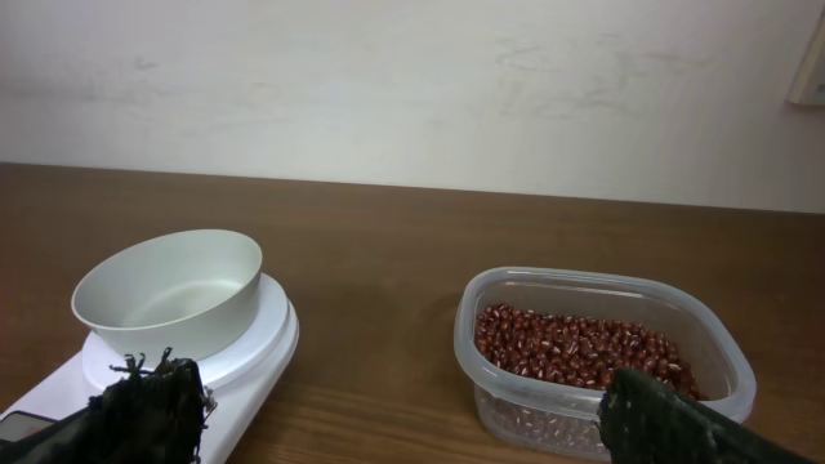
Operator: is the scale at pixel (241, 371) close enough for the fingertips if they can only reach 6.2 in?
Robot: No.
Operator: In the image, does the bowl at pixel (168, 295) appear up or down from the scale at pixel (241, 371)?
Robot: Up.
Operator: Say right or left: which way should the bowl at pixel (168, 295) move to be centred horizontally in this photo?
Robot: Right.
